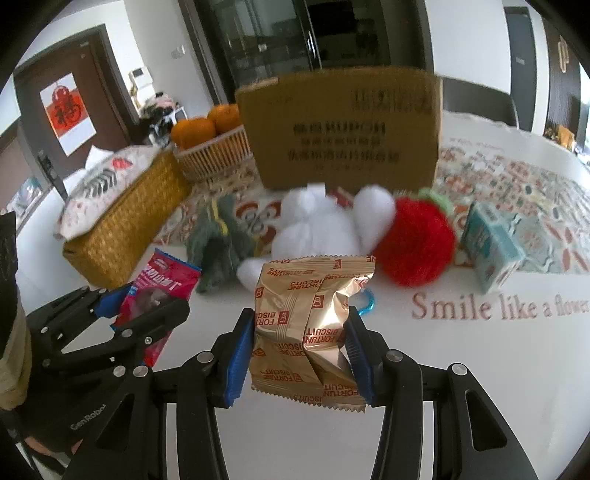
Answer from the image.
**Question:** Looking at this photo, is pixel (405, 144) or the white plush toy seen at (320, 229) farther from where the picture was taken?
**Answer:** Pixel (405, 144)

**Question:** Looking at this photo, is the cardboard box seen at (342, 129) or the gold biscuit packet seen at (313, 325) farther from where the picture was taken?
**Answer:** The cardboard box

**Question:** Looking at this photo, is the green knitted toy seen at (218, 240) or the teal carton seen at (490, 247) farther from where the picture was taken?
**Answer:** The green knitted toy

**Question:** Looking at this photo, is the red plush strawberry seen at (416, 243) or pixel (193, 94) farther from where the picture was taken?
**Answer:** Pixel (193, 94)

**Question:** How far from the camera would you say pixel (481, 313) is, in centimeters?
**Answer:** 14.6 cm

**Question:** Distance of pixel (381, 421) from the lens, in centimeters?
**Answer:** 11.9 cm

